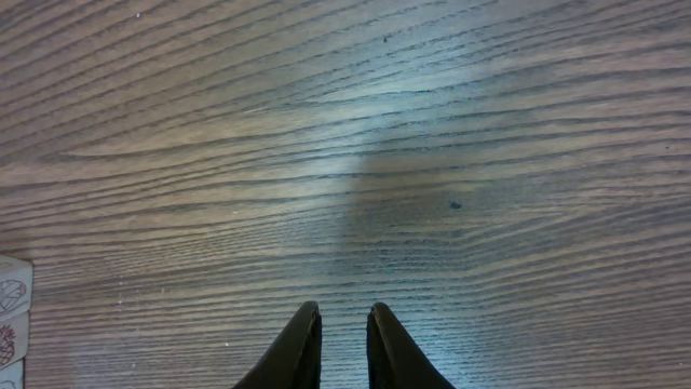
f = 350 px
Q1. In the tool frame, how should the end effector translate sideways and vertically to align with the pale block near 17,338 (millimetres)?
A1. left by 188 millimetres, then down by 89 millimetres

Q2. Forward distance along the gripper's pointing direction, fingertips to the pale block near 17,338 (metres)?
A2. ~0.074 metres

